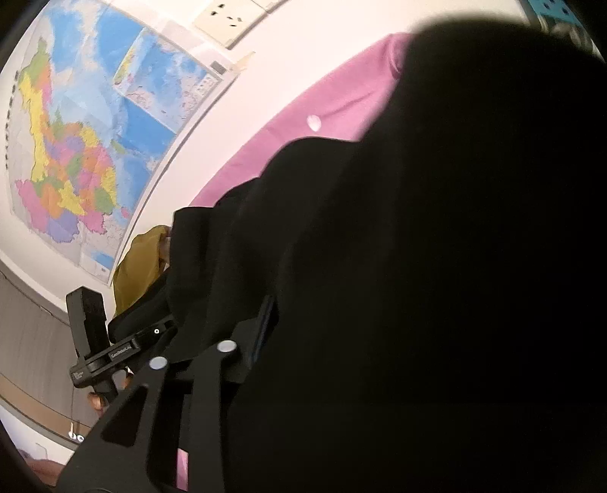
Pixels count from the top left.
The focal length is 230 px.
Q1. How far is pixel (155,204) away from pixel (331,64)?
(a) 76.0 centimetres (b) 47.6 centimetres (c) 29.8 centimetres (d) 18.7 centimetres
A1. b

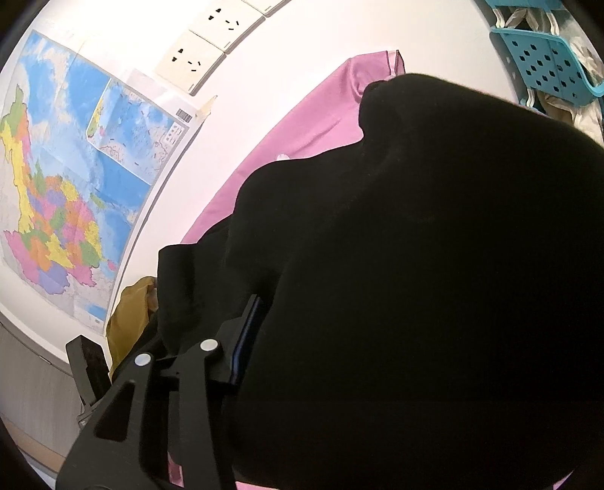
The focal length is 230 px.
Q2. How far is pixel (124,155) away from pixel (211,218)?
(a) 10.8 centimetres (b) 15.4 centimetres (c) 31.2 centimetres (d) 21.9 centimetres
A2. d

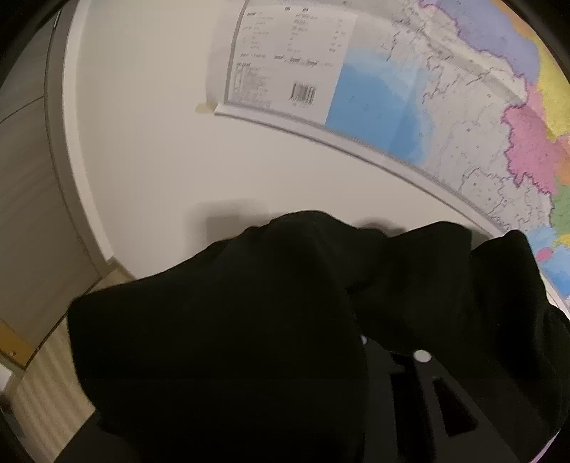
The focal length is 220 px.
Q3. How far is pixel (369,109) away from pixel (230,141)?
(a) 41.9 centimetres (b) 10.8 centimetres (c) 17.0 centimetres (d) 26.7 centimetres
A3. c

